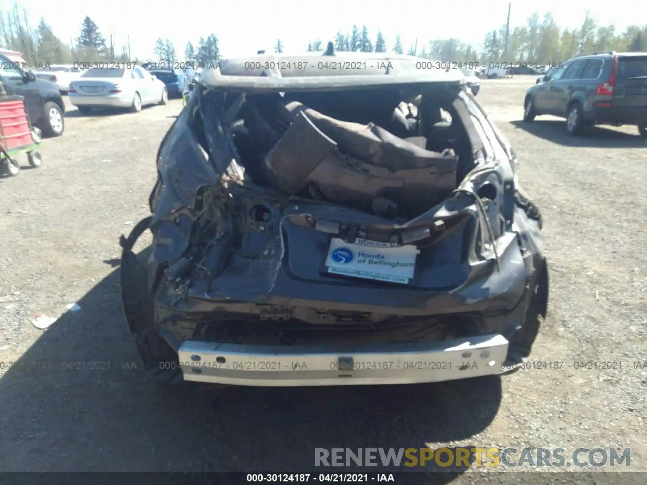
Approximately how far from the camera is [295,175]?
8.80 feet

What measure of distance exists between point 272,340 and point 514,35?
71349mm

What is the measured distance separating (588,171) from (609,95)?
3.75m

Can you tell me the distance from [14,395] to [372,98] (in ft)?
10.0

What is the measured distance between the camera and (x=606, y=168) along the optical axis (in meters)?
8.66

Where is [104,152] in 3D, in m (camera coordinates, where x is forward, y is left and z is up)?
(10.57, 4.45, 1.84)

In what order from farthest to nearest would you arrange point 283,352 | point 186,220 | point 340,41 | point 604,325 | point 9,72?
point 340,41, point 9,72, point 604,325, point 186,220, point 283,352

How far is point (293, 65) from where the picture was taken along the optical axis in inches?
141

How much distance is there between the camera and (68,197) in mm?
7090

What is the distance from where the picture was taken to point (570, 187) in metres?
7.50

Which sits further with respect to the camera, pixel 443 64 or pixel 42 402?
pixel 443 64

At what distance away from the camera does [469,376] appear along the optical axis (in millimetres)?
2381

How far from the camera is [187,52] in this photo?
128ft

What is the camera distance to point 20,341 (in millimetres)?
3564

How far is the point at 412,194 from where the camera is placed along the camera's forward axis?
2701mm

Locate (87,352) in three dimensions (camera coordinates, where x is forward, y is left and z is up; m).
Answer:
(3.42, 1.56, -0.73)

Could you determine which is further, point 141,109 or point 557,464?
point 141,109

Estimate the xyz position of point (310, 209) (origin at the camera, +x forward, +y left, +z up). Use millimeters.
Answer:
(2619, 67, 166)

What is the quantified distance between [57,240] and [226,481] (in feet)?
13.0

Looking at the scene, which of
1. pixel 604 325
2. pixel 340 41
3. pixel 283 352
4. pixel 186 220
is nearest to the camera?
pixel 283 352

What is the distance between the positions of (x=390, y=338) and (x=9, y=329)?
280 centimetres

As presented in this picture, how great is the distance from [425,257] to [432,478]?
3.43ft

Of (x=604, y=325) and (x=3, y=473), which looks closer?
(x=3, y=473)
